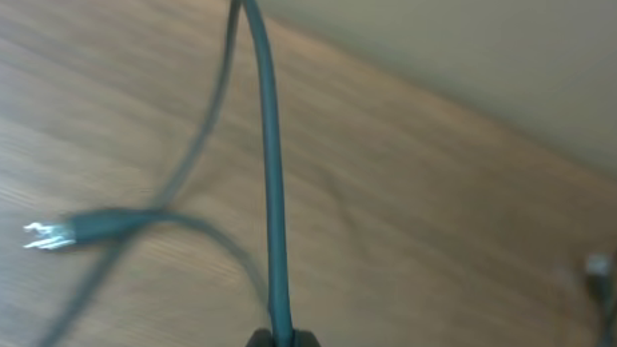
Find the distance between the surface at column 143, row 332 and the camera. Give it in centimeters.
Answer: 19.1 cm.
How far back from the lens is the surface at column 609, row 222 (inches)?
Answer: 13.4 in.
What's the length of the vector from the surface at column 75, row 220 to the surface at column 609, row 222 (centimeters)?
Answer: 37.1 cm.
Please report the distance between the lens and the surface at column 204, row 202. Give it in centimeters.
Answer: 22.7 cm.
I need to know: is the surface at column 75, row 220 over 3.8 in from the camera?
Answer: Yes.
